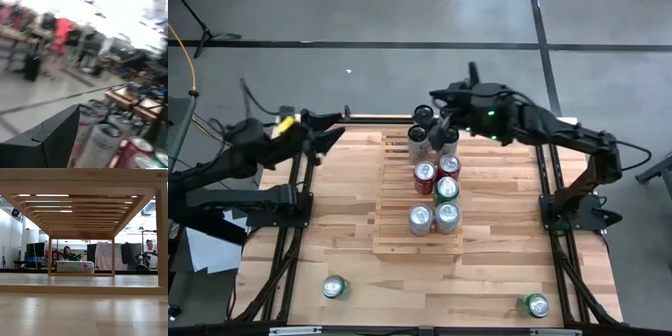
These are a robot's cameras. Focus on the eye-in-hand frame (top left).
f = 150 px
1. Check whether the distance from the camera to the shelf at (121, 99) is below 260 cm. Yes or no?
yes
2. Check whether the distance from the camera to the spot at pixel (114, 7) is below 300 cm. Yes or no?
no
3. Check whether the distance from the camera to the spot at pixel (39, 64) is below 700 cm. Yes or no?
yes
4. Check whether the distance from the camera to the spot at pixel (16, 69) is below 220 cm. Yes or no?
no
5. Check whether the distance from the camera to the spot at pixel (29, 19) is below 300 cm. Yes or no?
no
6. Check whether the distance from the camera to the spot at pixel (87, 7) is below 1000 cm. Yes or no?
yes
